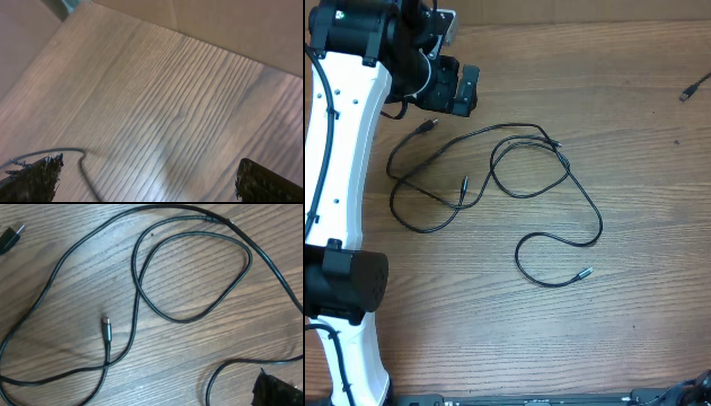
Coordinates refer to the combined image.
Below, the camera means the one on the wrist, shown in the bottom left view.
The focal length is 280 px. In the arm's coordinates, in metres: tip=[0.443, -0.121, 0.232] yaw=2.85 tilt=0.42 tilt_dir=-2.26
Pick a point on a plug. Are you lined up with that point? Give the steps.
Plug: at (8, 239)
Going straight down, the gripper lands at: (89, 301)
Gap right in the picture ≈ -0.088 m
Gap up in the picture ≈ 0.071 m
Picture right, in the arm's axes = (cos(yaw), sin(yaw)) = (cos(2.85), sin(2.85)) = (-0.958, 0.287)
Picture up, in the arm's axes = (-sin(yaw), cos(yaw)) = (-0.287, -0.958)
Move = gap right × picture right + gap up × picture up = -0.088 × (-0.958, 0.287) + 0.071 × (-0.287, -0.958) = (0.064, -0.093) m
Target = tip + move = (0.443, -0.121) + (0.064, -0.093) = (0.507, -0.214) m
Length of the move = √(0.064² + (-0.093)²) = 0.113 m
Lined up (within 0.02 m)? 0.113 ≥ 0.02, so no
